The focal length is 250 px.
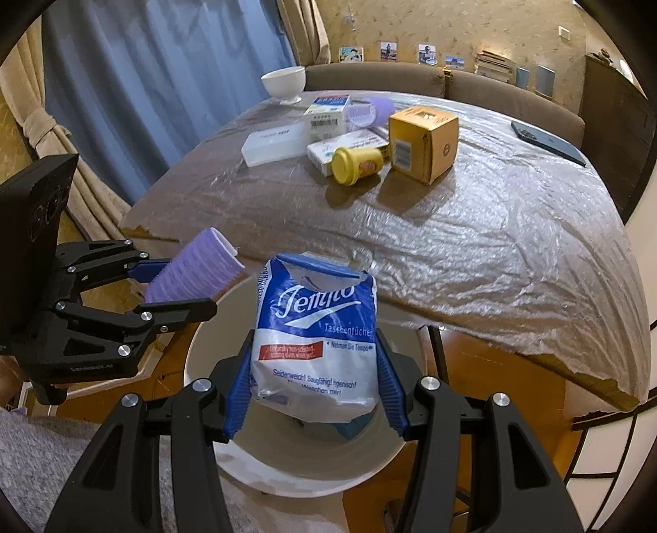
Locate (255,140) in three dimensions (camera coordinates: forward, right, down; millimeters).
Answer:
(252, -72, -152)

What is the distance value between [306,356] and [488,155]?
27.4 centimetres

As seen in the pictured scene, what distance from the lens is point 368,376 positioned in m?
0.087

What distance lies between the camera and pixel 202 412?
0.200 ft

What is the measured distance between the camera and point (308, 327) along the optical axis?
9.5 centimetres

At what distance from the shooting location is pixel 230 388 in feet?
0.237

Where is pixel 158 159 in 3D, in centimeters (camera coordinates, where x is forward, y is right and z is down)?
(69.3, -56.9, -40.3)

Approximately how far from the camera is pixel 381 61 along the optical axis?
1113mm

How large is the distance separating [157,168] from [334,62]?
1307 millimetres

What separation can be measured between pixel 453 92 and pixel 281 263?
1.507m

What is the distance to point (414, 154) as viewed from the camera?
178mm

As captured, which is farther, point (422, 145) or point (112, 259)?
point (422, 145)

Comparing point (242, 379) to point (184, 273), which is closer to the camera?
point (242, 379)

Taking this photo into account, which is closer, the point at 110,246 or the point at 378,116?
the point at 110,246

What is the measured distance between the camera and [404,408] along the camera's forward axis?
0.215 ft

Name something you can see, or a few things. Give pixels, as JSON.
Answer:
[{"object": "dark phone", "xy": [548, 142]}]

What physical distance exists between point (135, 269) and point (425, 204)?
0.725 feet

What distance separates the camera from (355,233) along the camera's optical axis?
17.3 cm
